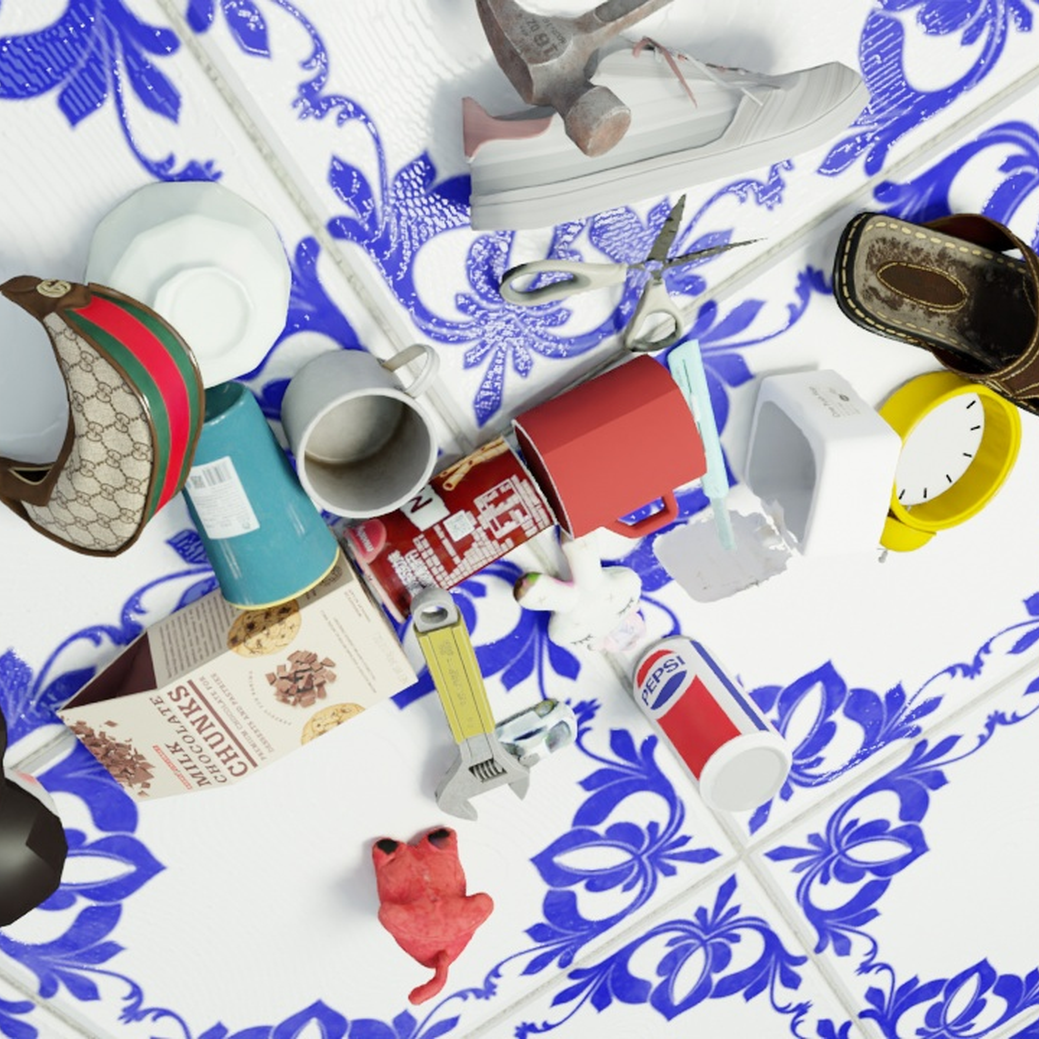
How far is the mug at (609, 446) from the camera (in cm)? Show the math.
Endpoints: (537, 482), (689, 407)
Real size ≈ 11.0 cm
Size in the image = √((689 - 537)² + (482 - 407)²) = 169 px
Focal length ≈ 1320 px
Depth = focal length · real size / size in the image = 1320 · 11.0 / 169 = 85.9 cm
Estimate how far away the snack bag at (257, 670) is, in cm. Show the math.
Endpoints: (94, 756), (375, 602)
Real size ≈ 20.9 cm
Size in the image = √((375 - 94)² + (756 - 602)²) = 320 px
Depth = focal length · real size / size in the image = 1320 · 20.9 / 320 = 86.2 cm
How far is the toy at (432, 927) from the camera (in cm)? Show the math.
Endpoints: (381, 838), (439, 992)
Real size ≈ 12.5 cm
Size in the image = √((439 - 381)² + (992 - 838)²) = 165 px
Depth = focal length · real size / size in the image = 1320 · 12.5 / 165 = 100.0 cm
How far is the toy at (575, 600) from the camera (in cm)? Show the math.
Endpoints: (560, 547), (643, 630)
Real size ≈ 8.3 cm
Size in the image = √((643 - 560)² + (630 - 547)²) = 117 px
Depth = focal length · real size / size in the image = 1320 · 8.3 / 117 = 93.6 cm
